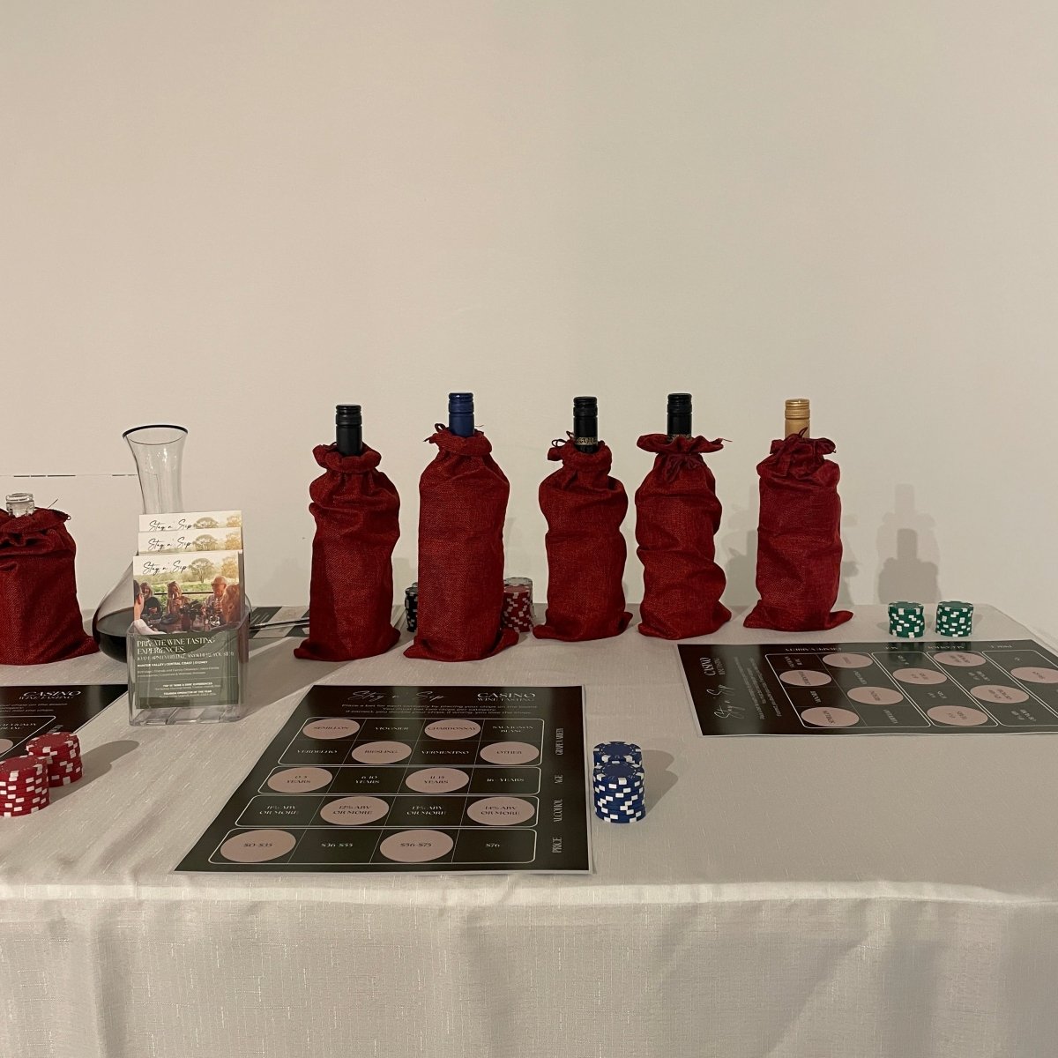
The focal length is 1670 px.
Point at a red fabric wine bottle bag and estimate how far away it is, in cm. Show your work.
Position in the image: (461, 552)
Endpoints: (459, 660), (464, 438)
Size in the image = √((464 - 459)² + (660 - 438)²) = 222 px
True size ≈ 23.1 cm
Depth = focal length × true size / size in the image = 1670 × 23.1 / 222 = 173.8 cm
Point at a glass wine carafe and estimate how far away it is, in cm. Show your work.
Position in the image: (155, 499)
Endpoints: (107, 651), (168, 425)
Size in the image = √((168 - 107)² + (651 - 425)²) = 234 px
True size ≈ 24.2 cm
Depth = focal length × true size / size in the image = 1670 × 24.2 / 234 = 172.7 cm
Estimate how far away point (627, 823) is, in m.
1.360
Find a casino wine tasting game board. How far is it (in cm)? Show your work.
Position in the image: (412, 787)
Endpoints: (180, 863), (583, 765)
Size in the image = √((583 - 180)² + (863 - 765)²) = 415 px
True size ≈ 35.4 cm
Depth = focal length × true size / size in the image = 1670 × 35.4 / 415 = 142.5 cm
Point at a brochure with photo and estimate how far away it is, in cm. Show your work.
Position in the image: (187, 635)
Endpoints: (183, 715), (191, 552)
Size in the image = √((191 - 183)² + (715 - 552)²) = 163 px
True size ≈ 15.3 cm
Depth = focal length × true size / size in the image = 1670 × 15.3 / 163 = 156.8 cm
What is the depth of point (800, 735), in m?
1.526
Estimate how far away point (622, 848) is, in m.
1.326
